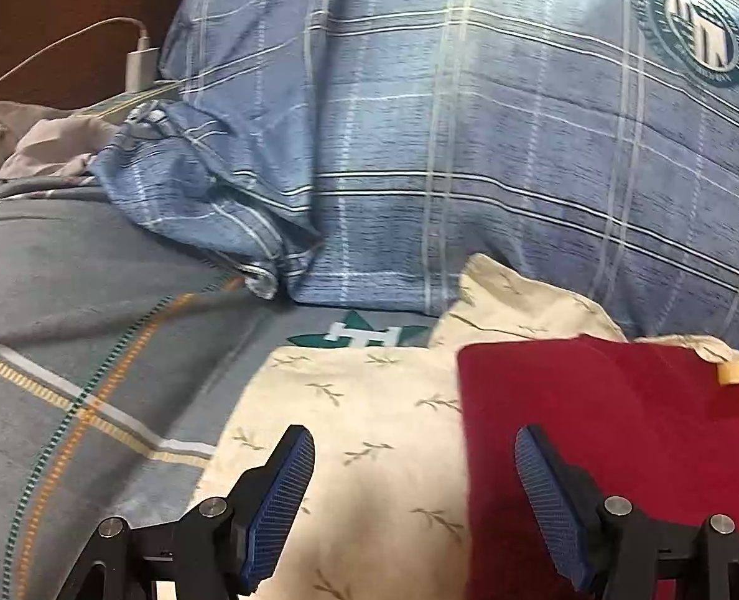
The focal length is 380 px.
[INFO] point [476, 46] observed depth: 247 millimeters
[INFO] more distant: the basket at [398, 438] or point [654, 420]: Basket not found
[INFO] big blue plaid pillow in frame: Yes
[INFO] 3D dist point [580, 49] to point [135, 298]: 371 millimeters
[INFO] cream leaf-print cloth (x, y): [379, 404]
